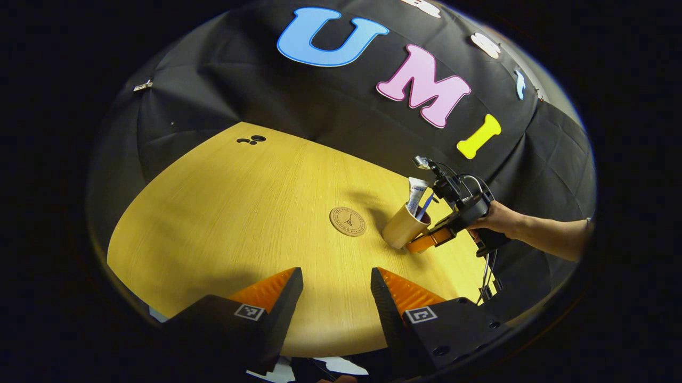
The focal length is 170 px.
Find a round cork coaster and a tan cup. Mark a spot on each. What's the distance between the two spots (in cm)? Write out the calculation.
Round cork coaster: at (348, 221), depth ≈ 37.7 cm
Tan cup: at (401, 229), depth ≈ 34.8 cm
Gap in the image plane ≈ 11.6 cm
Depth gap = 37.7 − 34.8 = 2.9 cm
Distance = √(gap in the image plane² + depth gap²) = √(11.6² + 2.9²) = 12.0 cm
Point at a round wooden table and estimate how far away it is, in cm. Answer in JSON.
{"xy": [228, 223], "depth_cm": 23.9}
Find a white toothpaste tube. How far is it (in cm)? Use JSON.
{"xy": [416, 193], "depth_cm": 34.8}
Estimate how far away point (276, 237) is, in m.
0.265
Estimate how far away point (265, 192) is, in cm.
33.7
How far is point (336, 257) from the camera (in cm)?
28.8
